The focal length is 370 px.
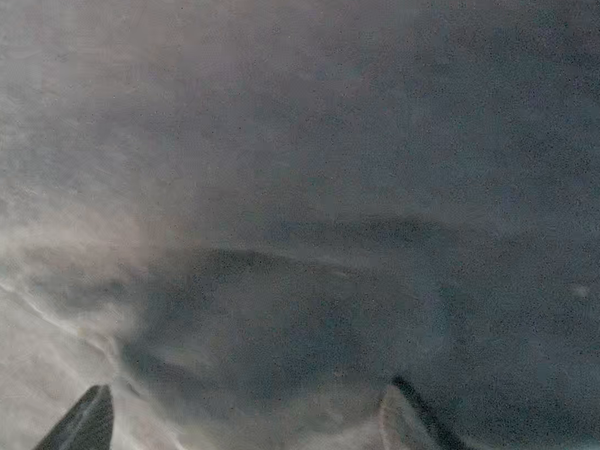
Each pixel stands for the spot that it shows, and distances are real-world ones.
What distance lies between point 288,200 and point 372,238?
0.068 ft

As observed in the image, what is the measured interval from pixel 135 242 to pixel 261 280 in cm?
3.5

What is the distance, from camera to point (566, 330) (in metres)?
0.09

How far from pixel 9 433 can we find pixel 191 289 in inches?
3.89

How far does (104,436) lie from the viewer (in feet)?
0.28

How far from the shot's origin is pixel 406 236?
89mm

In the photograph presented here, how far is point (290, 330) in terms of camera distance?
100 mm

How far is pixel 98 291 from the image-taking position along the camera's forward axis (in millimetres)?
99

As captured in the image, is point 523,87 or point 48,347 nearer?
point 523,87

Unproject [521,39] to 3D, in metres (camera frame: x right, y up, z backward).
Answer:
(0.039, 0.032, -0.074)

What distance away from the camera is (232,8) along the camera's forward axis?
0.07 meters

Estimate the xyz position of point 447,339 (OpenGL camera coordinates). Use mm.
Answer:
(34, -25, -98)

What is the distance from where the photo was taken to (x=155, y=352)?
4.12 inches

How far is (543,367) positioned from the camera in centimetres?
9.7

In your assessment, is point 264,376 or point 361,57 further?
point 264,376

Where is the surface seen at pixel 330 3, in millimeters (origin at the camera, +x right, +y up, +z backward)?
(6, 40, -72)

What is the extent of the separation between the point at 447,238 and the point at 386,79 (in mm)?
35

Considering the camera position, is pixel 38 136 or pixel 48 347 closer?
pixel 38 136

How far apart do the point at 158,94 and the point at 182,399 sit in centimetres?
8.1

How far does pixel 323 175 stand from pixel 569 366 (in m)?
0.07

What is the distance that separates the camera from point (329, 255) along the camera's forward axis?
0.09 metres
